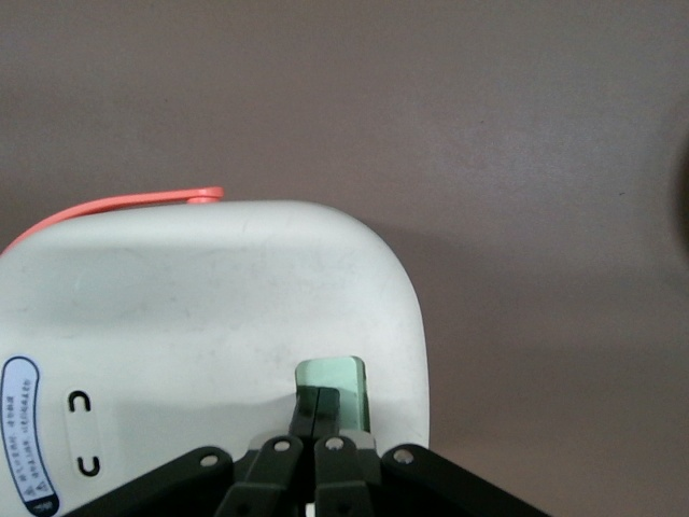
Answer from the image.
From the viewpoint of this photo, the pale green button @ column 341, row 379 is 15.1 cm away.
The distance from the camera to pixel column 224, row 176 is 31.9 cm.
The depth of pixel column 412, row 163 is 31.9 cm.
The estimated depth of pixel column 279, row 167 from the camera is 31.8 cm.
